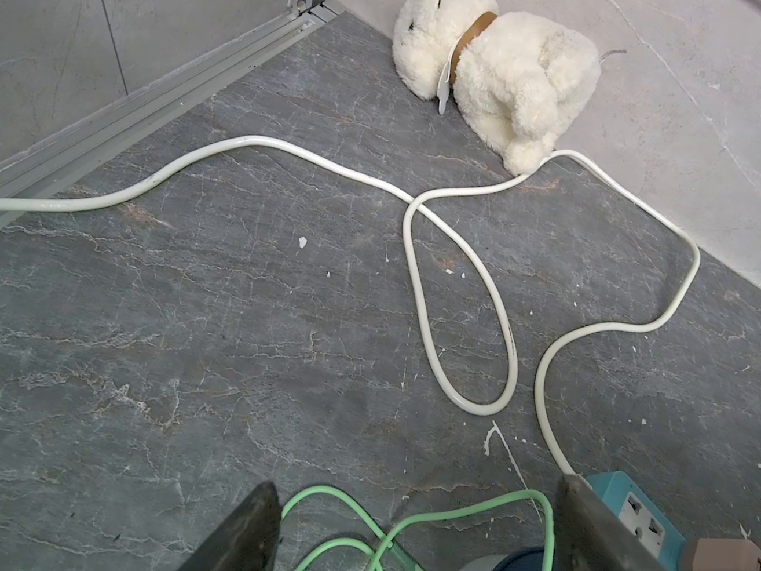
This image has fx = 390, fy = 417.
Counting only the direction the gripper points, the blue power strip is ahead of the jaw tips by 4.8 inches.
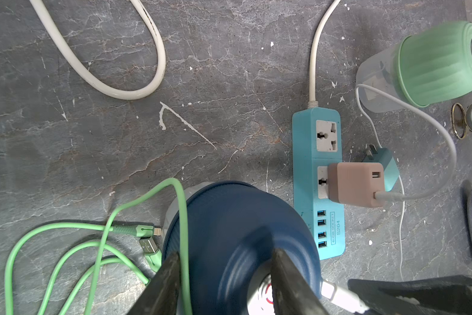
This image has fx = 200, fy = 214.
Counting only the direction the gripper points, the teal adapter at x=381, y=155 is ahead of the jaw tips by 7.4 inches.
